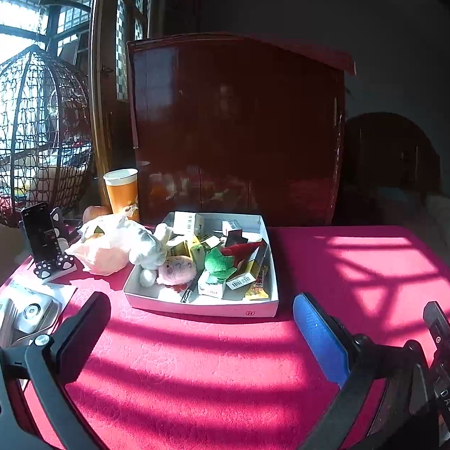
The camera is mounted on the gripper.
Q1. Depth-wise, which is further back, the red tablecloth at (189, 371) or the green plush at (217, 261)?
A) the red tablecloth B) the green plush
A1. B) the green plush

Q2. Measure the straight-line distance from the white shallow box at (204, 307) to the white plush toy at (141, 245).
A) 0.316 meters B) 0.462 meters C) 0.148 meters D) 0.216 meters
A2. C) 0.148 meters

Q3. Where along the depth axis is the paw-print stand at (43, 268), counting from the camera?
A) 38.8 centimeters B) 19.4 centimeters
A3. A) 38.8 centimeters

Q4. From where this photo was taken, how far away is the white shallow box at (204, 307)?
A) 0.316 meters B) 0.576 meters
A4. A) 0.316 meters

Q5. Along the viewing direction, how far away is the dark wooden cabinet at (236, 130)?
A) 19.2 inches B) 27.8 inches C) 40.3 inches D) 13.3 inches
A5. A) 19.2 inches

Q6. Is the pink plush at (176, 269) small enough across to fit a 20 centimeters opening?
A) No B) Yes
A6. B) Yes

